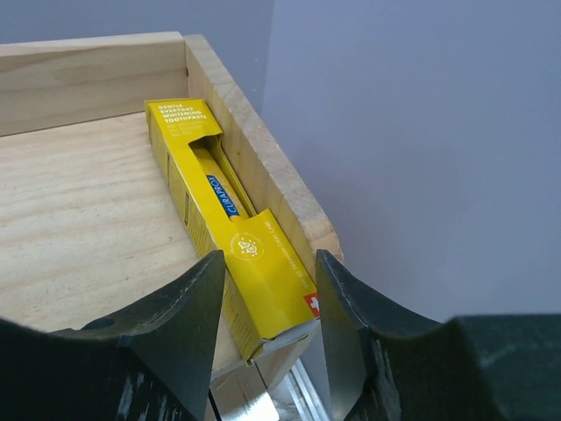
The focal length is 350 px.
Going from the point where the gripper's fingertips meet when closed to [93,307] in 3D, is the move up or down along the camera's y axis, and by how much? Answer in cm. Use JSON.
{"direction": "down", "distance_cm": 2.7}

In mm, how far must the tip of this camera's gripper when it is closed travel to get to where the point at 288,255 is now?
17

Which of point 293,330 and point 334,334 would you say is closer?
point 334,334

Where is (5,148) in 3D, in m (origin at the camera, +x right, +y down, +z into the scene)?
(-0.176, -0.040, 0.216)

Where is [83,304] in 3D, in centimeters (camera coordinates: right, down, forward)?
(-9.9, 4.6, 16.9)

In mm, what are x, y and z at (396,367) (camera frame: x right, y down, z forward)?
(17, 23, 50)

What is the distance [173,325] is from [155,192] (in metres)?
0.15

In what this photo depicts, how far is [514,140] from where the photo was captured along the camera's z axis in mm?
203

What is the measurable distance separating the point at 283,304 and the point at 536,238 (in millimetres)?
163

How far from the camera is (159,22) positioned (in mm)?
340

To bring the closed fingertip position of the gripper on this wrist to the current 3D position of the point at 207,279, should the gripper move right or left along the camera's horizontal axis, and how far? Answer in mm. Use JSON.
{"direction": "left", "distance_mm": 19}

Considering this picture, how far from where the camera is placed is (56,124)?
0.23 metres

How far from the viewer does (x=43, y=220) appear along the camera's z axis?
19.1cm

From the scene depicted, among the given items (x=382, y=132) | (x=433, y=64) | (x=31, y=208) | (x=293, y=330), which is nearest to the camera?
(x=293, y=330)

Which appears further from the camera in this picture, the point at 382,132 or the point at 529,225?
the point at 382,132

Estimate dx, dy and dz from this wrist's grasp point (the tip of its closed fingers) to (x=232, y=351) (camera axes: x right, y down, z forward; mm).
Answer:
(-19, 48, 19)

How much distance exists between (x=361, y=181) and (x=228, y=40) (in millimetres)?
223

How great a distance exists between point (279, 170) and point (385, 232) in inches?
6.83

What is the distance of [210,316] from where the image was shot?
0.12 meters

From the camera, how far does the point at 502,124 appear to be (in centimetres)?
20.7

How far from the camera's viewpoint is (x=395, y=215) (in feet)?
0.98

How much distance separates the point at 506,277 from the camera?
0.23m

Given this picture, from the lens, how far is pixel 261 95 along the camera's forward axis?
461mm

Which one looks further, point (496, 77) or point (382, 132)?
point (382, 132)

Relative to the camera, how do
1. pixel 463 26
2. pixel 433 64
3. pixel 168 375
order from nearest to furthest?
pixel 168 375, pixel 463 26, pixel 433 64

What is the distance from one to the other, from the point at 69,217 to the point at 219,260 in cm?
11.4

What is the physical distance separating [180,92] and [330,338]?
0.22 m
